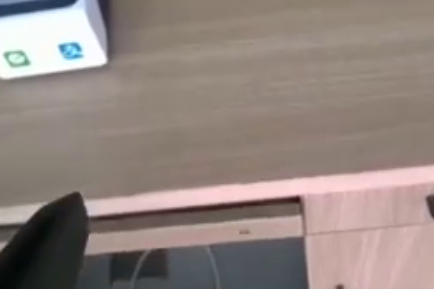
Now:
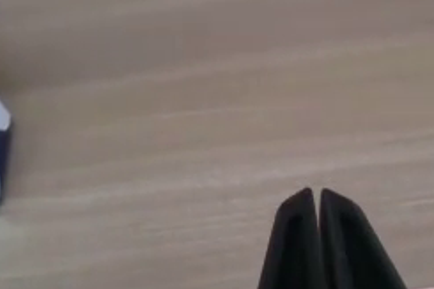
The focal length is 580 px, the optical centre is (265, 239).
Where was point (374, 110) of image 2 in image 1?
out of view
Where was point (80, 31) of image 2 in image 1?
out of view
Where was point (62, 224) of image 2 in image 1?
[176, 81]
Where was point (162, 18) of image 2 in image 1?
out of view
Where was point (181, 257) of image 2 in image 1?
[304, 117]
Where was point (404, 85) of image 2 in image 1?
out of view
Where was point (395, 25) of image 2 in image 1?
out of view
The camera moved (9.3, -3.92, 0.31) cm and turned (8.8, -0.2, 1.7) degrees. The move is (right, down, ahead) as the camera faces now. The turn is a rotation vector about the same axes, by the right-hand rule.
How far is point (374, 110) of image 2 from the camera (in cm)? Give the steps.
Same point in image 1: out of view, so can't triangulate
Estimated depth ≈ 50.5 cm
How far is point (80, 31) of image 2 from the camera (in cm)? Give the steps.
Same point in image 1: out of view, so can't triangulate
Estimated depth ≈ 60.2 cm
